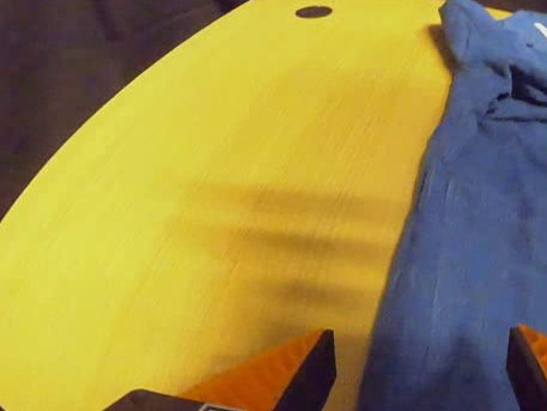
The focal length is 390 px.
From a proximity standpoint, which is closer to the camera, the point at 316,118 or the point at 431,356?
the point at 431,356

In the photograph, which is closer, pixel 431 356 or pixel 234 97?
pixel 431 356

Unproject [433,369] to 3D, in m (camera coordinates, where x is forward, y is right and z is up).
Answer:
(0.164, 0.074, -0.095)

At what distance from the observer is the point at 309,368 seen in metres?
0.120

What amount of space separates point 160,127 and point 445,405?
13.75 inches

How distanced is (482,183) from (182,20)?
0.719 metres

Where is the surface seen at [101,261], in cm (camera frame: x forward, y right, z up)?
(27.1, -13.7, -4.6)

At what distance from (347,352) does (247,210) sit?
13.1 cm

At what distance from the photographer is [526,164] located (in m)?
0.238

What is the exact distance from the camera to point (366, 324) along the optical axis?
19.7 cm

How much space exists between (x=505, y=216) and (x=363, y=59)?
0.878 ft

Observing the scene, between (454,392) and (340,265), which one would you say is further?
(340,265)

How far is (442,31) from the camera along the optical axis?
412mm

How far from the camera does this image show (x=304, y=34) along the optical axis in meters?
0.459

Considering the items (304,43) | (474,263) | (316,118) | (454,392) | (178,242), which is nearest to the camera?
(454,392)

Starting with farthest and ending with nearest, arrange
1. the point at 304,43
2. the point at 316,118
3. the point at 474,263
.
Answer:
the point at 304,43 > the point at 316,118 > the point at 474,263

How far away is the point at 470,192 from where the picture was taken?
0.233m

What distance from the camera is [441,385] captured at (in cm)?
15.7

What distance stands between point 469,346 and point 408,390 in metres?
0.042

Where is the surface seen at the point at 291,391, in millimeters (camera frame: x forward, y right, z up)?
(105, 1, -63)

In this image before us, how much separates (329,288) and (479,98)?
225 mm

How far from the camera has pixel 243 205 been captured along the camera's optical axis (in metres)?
0.276

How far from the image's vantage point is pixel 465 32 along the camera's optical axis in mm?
343
